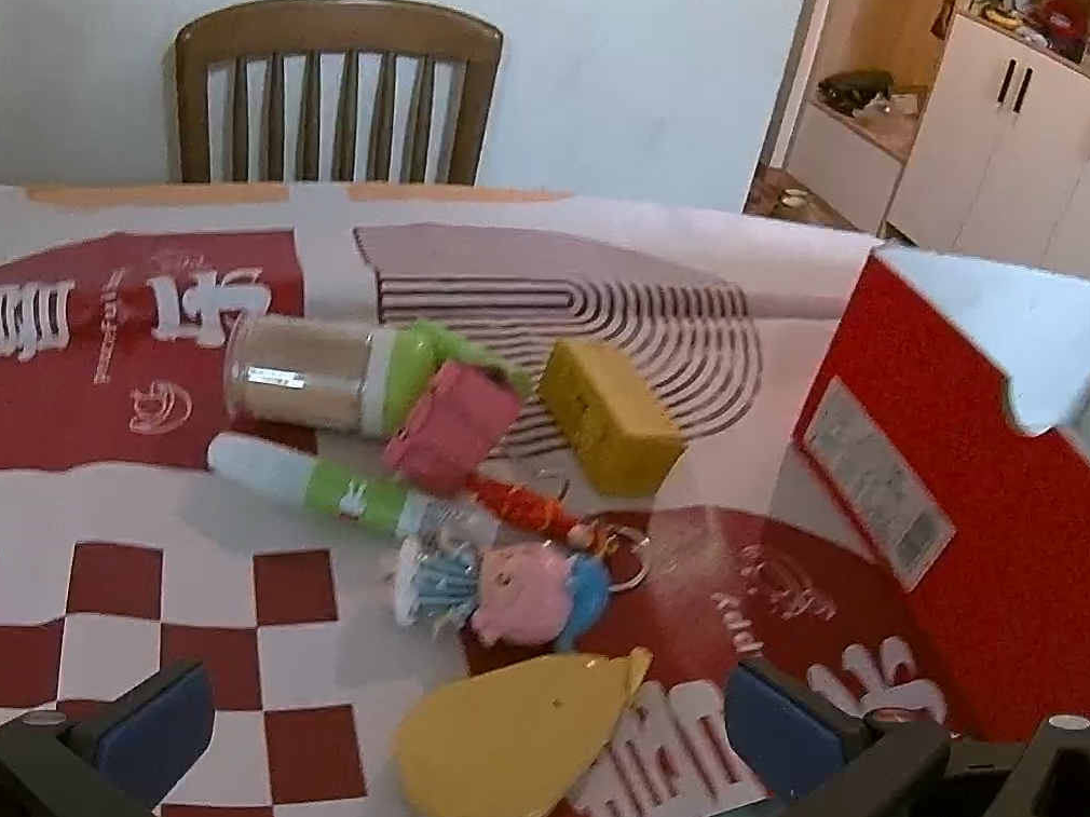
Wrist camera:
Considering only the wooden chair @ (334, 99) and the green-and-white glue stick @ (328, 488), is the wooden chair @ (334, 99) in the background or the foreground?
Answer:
the background
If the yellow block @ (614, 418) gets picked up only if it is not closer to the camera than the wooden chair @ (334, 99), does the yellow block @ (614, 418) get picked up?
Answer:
no
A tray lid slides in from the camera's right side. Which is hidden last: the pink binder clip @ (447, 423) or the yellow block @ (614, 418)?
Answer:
the pink binder clip
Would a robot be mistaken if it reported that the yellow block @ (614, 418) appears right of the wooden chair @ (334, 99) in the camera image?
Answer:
no
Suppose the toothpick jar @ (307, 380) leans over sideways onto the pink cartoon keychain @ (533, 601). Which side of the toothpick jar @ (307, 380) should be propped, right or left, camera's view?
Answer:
right
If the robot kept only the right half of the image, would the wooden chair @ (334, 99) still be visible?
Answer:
no
